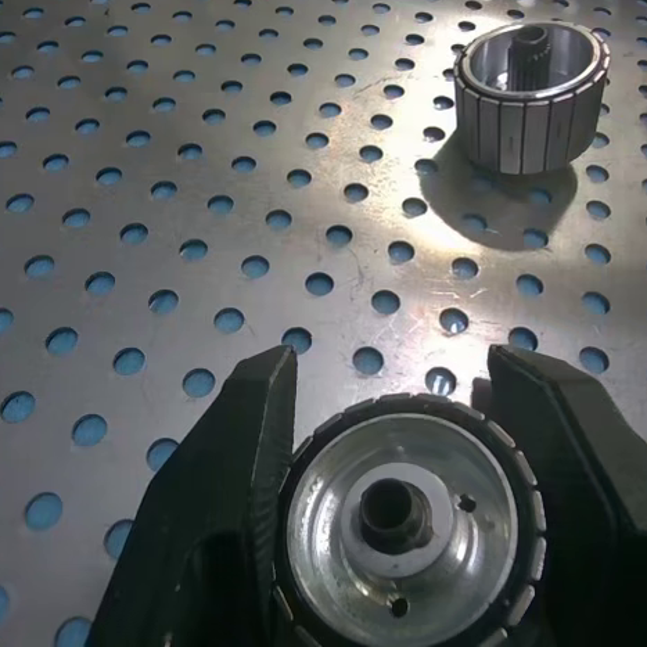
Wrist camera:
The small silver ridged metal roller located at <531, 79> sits 136 mm from the camera.
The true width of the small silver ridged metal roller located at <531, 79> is 34 mm.
